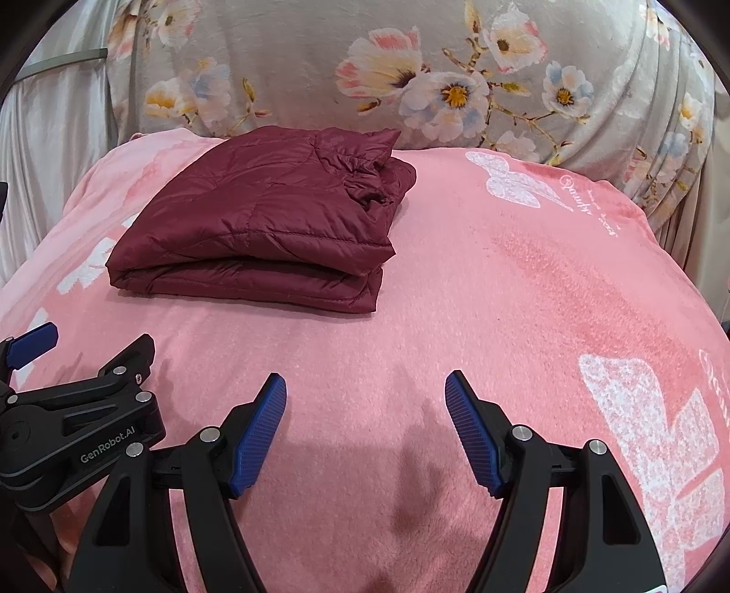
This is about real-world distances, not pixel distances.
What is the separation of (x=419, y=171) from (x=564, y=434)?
0.447 m

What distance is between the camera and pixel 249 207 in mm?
166

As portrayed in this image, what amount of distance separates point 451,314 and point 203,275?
0.596ft

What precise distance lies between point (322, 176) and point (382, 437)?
0.633 ft

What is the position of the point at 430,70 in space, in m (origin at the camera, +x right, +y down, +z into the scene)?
(0.132, -0.494, 0.427)

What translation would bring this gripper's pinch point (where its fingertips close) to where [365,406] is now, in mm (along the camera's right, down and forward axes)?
(-2, 16, 12)

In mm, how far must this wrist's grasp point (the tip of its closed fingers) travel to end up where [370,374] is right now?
27

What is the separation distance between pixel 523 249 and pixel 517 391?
0.639 feet

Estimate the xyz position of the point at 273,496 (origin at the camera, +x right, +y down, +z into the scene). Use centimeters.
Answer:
(-4.3, 8.6, 10.0)

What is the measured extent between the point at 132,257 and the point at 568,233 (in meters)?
0.527

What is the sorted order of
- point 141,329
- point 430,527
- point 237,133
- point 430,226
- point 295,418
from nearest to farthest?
point 430,527, point 295,418, point 141,329, point 430,226, point 237,133

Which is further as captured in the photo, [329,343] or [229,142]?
[229,142]

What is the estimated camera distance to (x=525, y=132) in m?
0.527

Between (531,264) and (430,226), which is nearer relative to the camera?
(531,264)

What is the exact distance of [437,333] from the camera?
0.596ft

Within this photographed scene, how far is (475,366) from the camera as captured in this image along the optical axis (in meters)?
0.163

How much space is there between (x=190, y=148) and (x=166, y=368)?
0.609 m

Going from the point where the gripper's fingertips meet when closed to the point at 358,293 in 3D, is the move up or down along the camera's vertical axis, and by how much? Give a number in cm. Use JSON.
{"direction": "up", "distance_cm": 4.5}

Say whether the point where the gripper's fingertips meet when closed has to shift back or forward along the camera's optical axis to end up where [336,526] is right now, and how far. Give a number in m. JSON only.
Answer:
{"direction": "back", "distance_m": 0.036}

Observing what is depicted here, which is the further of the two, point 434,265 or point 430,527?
point 434,265

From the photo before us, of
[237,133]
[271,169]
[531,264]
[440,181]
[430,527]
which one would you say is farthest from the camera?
[237,133]

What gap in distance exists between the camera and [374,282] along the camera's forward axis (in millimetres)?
194

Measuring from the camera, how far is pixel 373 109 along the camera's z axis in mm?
512

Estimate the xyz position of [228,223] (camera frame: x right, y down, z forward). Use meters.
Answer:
(-0.089, -0.052, 0.158)

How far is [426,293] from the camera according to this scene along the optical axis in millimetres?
212

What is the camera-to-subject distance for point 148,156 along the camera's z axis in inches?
16.29

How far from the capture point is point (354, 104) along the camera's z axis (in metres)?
0.503
